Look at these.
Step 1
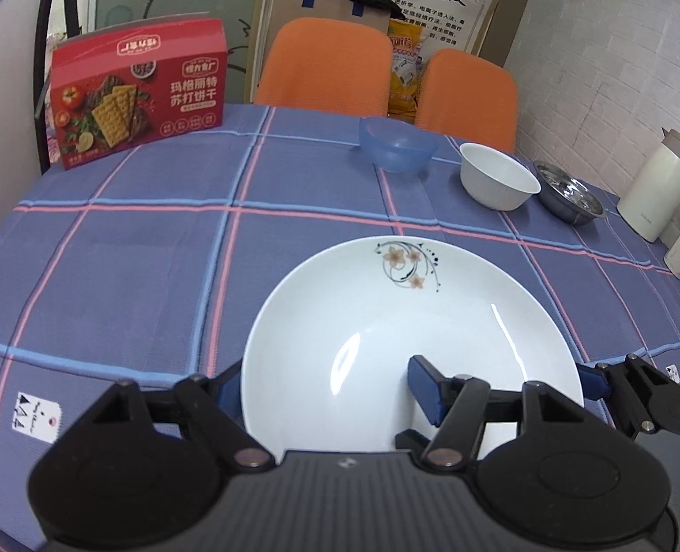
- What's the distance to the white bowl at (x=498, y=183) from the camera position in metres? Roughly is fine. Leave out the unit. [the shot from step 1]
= 0.32
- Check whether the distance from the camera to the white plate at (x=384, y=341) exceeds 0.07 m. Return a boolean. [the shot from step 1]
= True
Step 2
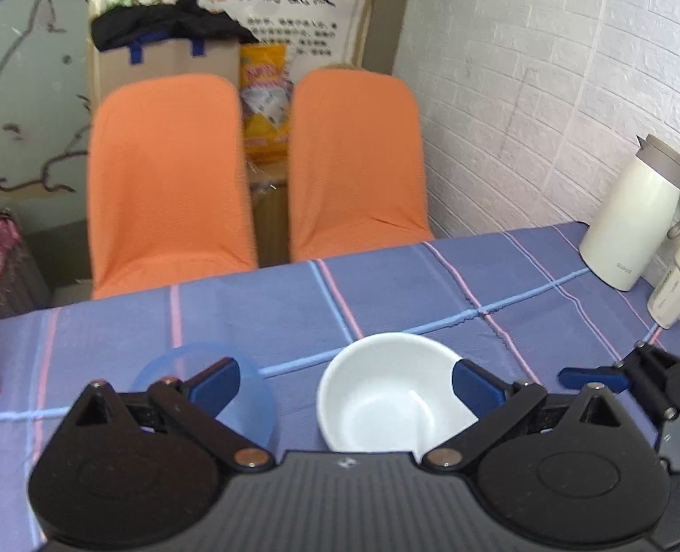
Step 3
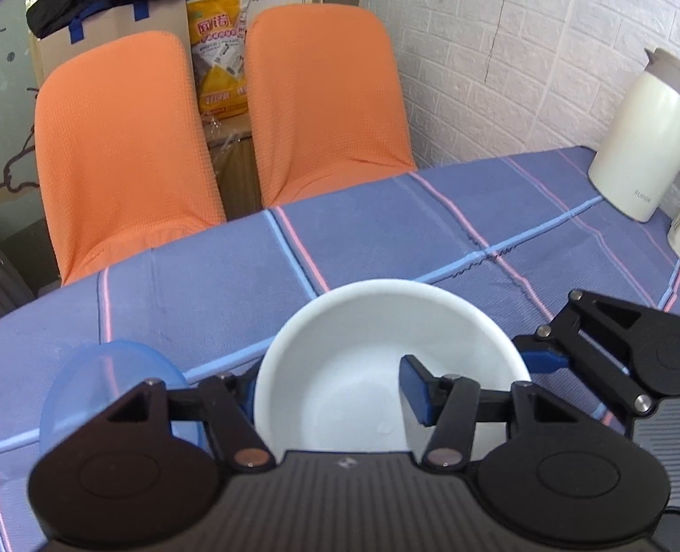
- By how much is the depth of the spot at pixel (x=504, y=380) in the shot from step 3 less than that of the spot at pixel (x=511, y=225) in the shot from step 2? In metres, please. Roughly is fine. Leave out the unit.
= 0.62
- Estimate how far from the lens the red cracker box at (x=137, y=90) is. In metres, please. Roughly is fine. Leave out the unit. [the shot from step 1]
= 0.28
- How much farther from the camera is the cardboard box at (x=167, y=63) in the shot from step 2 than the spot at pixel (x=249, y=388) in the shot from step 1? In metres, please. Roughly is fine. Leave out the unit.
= 0.54
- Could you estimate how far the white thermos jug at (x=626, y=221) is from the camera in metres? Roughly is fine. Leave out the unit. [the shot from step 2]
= 0.35
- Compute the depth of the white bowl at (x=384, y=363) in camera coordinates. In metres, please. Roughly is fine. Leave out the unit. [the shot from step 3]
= 0.15
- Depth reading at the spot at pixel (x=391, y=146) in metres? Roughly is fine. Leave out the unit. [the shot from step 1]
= 0.34
